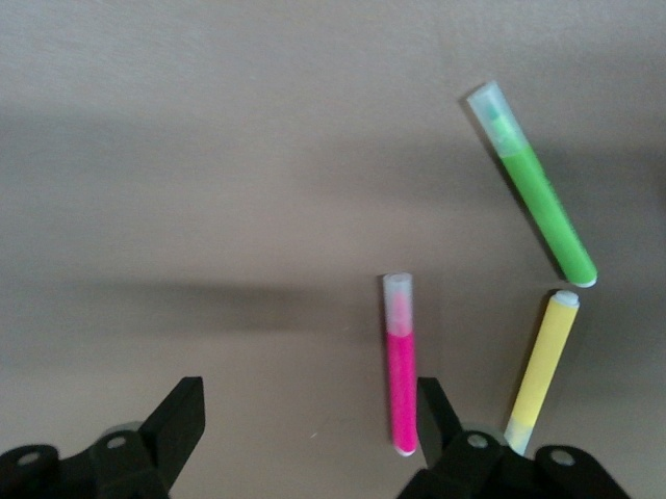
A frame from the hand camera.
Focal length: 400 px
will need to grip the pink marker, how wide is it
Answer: Approximately 0.6 inches.
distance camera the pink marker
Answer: Approximately 9.1 inches.
